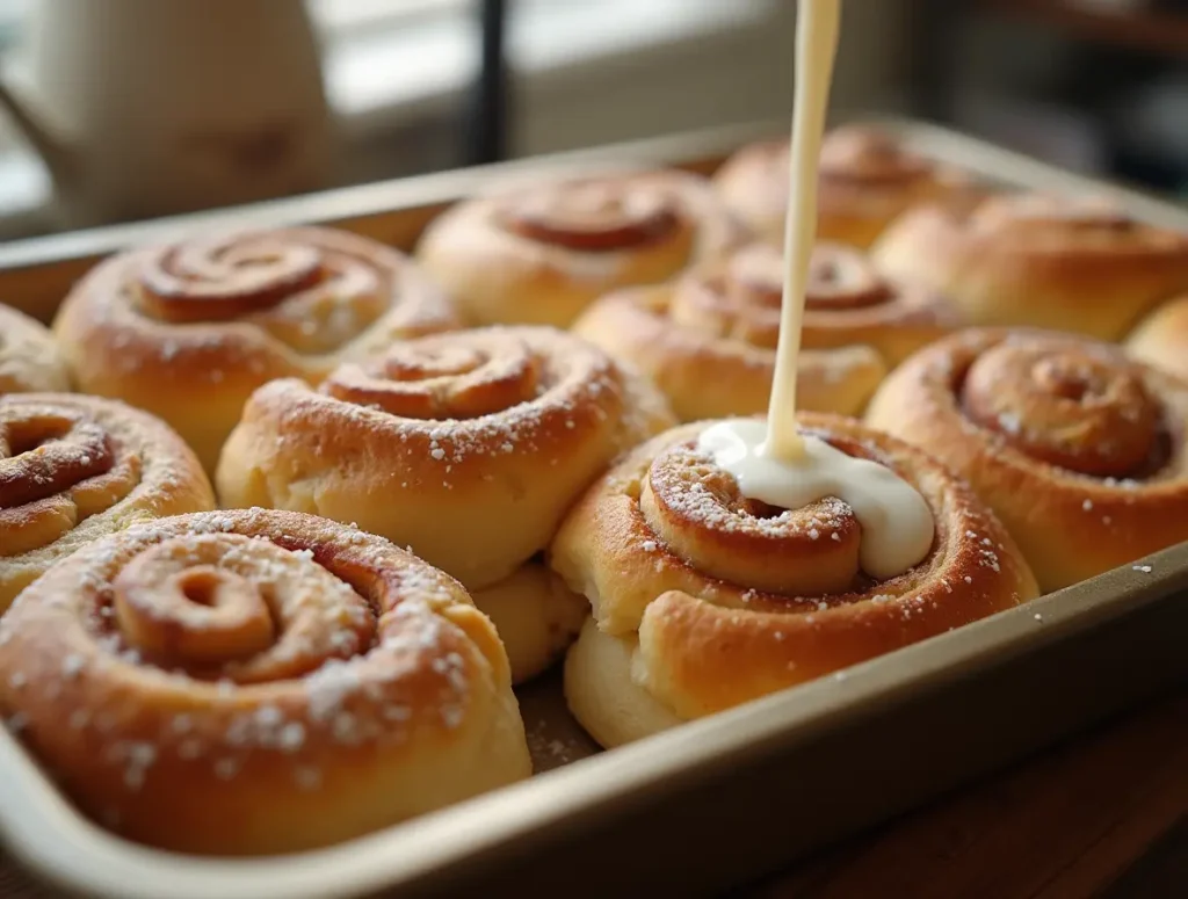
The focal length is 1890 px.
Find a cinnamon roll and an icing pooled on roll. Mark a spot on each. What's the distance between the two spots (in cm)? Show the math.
Cinnamon roll: at (754, 581), depth ≈ 35.3 cm
Icing pooled on roll: at (826, 479), depth ≈ 36.7 cm
Gap in the image plane ≈ 2.4 cm
Depth gap = 36.7 − 35.3 = 1.4 cm
Total distance = √(gap in the image plane² + depth gap²) = √(2.4² + 1.4²) = 2.8 cm
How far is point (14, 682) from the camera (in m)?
0.309
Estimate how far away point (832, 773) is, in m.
0.318
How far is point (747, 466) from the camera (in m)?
0.370
